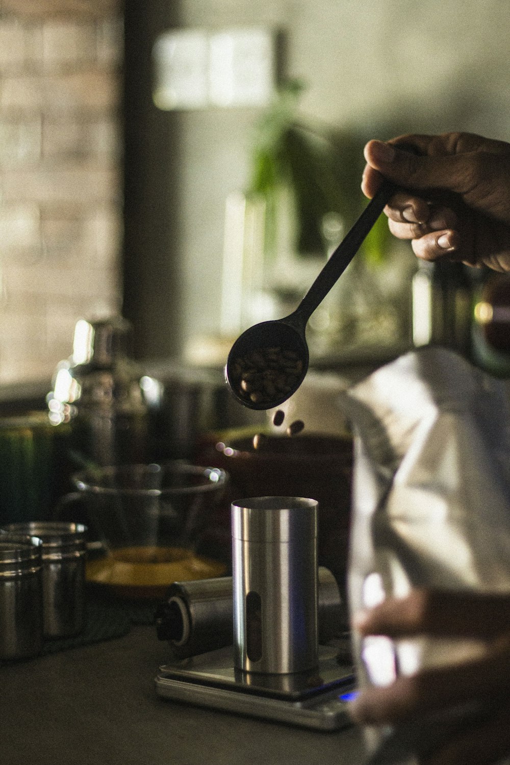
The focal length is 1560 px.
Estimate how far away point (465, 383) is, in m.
0.80
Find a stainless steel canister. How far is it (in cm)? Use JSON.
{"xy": [213, 613], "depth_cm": 90.7}
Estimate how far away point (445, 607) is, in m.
0.69
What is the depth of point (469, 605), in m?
0.69
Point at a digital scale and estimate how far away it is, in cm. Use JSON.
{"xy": [263, 688], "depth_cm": 83.0}
